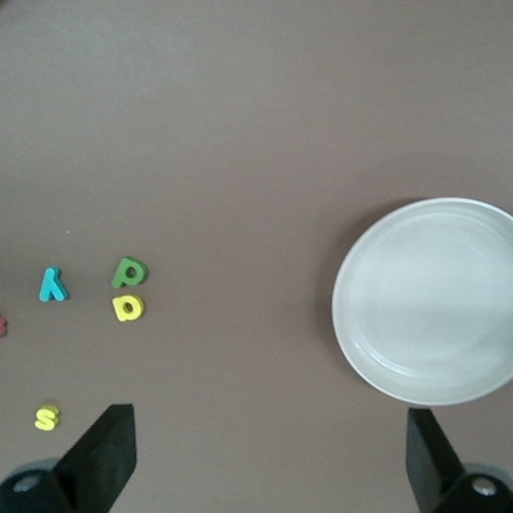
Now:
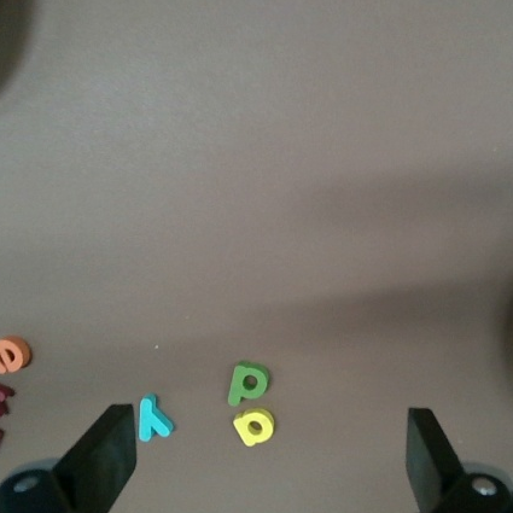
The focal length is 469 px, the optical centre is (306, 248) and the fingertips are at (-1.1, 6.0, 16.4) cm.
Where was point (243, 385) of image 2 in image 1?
[125, 274]
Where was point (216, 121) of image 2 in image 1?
[145, 77]
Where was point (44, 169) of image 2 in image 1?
[10, 79]
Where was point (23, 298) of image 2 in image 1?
out of view
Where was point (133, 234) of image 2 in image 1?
[67, 144]
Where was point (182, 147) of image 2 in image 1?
[116, 90]
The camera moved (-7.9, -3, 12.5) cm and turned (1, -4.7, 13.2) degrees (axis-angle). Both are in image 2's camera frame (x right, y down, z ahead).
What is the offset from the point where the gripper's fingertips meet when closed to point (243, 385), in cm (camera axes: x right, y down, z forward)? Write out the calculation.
Match in image 1: (125, 274)
Lens distortion: small
With the camera's turn undone = (125, 274) rotated by (-1, 4.7, -13.2) degrees = (179, 317)
Shift in y = 317 - 385 = -68 px
Pixels from centre = 317 - 248 = 69 px
Depth = (focal length × move down - pixels from centre × move ahead) / shift = (469 × (-3) - 69 × 12.5) / (-68) = (-1407 - 862.5) / (-68) = -2269.5 / (-68) = 33.4 cm
Right of the camera = (x - centre x) × depth / focal length = (243 - 306) × 33.4 / 469 = -4.5 cm
Down from the camera = (y - centre y) × depth / focal length = (385 - 248) × 33.4 / 469 = 9.8 cm
From the fingertips = (right, down, depth) - fingertips = (-4.5, 9.8, 33.4) - (-1.1, 6.0, 16.4) = (-3.4, 3.8, 17.0) cm
Between the fingers? no
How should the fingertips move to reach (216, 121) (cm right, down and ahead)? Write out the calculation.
Match in image 1: (145, 77)
Lens distortion: small
With the camera's turn undone = (145, 77) rotated by (-1, 4.7, -13.2) degrees = (155, 126)
Shift in x = 155 - 216 = -61 px
Pixels from centre = 155 - 306 = -151 px
Depth = (focal length × move right - pixels from centre × move ahead) / shift = (469 × (-7.9) - (-151) × 12.5) / (-61) = (-3705.1 - (-1887.5)) / (-61) = -1817.6 / (-61) = 29.8 cm
Right of the camera = (x - centre x) × depth / focal length = (216 - 306) × 29.8 / 469 = -5.7 cm
Down from the camera = (y - centre y) × depth / focal length = (121 - 248) × 29.8 / 469 = -8.1 cm
From the fingertips = (right, down, depth) - fingertips = (-5.7, -8.1, 29.8) - (-1.1, 6.0, 16.4) = (-4.6, -14.1, 13.4) cm
Between the fingers? no
